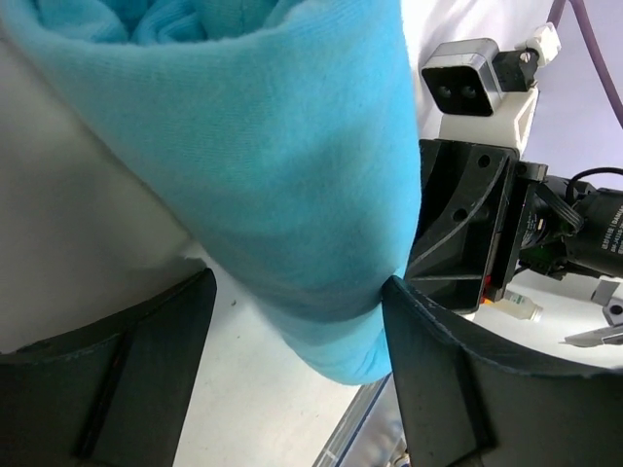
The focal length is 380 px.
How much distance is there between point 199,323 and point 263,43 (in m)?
0.097

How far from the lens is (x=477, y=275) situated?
0.231 meters

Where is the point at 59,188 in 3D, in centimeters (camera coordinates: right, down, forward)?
(-6.4, -1.2, 9.6)

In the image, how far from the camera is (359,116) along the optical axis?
3.35 inches

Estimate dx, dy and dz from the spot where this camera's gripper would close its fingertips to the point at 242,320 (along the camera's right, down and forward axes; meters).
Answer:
(-0.027, 0.024, 0.036)

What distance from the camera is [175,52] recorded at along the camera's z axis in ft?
0.218

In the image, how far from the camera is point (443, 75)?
237mm

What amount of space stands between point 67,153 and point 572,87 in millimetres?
794

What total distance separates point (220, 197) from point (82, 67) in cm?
3.8

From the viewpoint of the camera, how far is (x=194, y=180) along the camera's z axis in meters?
0.088

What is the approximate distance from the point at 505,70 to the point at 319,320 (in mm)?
185

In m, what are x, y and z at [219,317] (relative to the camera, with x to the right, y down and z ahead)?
(-0.040, 0.036, 0.170)

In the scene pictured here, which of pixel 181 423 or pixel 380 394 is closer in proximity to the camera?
pixel 181 423

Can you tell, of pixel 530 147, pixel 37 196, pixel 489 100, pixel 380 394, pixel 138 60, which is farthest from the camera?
pixel 530 147

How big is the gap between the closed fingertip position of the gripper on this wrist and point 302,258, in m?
0.036

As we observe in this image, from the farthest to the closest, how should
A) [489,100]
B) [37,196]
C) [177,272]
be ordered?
[489,100]
[177,272]
[37,196]

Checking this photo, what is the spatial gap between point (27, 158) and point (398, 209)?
0.320 feet

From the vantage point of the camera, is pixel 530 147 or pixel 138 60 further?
pixel 530 147

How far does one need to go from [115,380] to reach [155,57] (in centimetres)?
6.3

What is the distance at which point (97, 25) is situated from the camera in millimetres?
81

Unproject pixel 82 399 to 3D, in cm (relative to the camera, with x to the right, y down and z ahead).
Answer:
(-4.0, 2.9, 6.6)

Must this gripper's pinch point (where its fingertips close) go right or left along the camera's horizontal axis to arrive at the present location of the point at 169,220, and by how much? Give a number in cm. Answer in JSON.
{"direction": "left", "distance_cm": 4.1}

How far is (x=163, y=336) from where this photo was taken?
0.101m

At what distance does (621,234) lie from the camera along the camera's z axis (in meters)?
0.236

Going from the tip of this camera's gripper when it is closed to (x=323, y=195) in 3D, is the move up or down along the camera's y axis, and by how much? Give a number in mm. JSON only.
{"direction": "up", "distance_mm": 28}

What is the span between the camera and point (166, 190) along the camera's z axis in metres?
0.097

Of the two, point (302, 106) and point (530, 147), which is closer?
point (302, 106)
